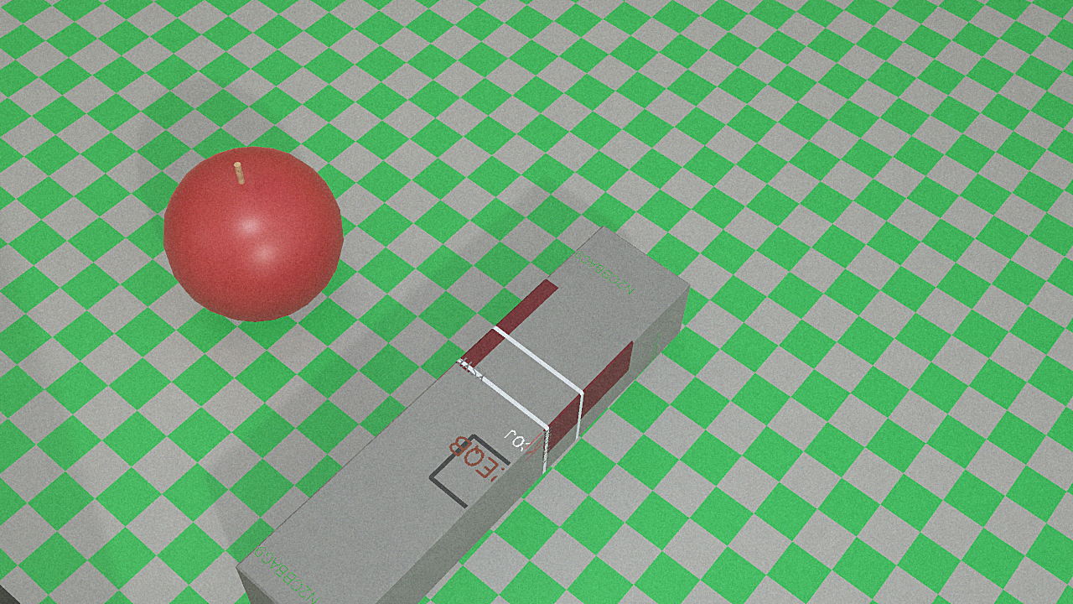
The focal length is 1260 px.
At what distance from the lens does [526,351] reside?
0.48 metres

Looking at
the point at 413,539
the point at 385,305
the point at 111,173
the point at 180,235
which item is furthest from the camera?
the point at 111,173

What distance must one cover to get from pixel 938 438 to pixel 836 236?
106 millimetres

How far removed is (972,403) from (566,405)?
176 mm

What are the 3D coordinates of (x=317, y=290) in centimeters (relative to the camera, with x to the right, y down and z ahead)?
(-8.9, -0.5, 50.9)

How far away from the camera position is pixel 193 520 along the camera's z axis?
0.48 m

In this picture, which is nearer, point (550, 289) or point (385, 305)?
point (550, 289)

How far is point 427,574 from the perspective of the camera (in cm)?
45.0

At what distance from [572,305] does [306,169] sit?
120 millimetres

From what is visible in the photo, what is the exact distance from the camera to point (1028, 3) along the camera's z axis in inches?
25.97

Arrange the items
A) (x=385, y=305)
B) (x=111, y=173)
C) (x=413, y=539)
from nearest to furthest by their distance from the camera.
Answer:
1. (x=413, y=539)
2. (x=385, y=305)
3. (x=111, y=173)

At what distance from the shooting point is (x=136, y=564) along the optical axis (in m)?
0.47

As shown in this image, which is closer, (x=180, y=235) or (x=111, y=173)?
(x=180, y=235)

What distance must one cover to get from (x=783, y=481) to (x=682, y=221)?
133 millimetres

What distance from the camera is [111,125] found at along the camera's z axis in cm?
59.0

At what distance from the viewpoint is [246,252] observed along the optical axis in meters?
0.48

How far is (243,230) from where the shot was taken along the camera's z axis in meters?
0.48

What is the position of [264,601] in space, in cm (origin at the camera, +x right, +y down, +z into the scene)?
(-9.4, 10.4, 43.5)

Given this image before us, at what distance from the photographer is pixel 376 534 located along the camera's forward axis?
0.44 m

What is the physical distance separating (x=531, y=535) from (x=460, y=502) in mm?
45

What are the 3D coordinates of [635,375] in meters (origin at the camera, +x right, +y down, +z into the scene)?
(0.041, 0.030, 0.517)

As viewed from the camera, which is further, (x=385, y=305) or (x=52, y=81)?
(x=52, y=81)

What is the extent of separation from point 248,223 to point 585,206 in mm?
161
